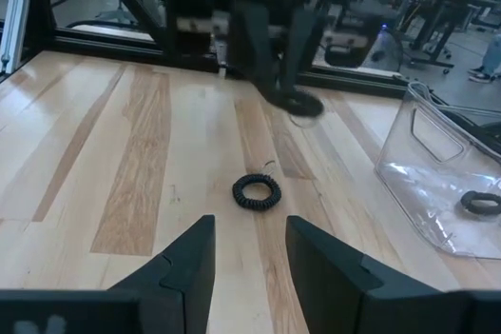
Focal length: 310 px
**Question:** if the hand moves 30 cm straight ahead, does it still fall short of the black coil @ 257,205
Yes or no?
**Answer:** No.

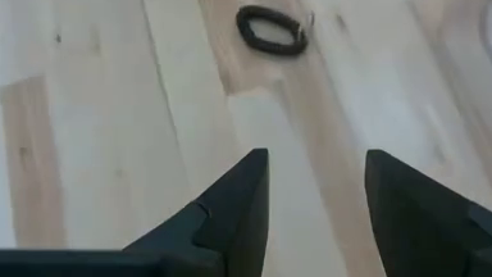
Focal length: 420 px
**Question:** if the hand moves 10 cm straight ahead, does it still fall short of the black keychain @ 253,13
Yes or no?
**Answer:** Yes.

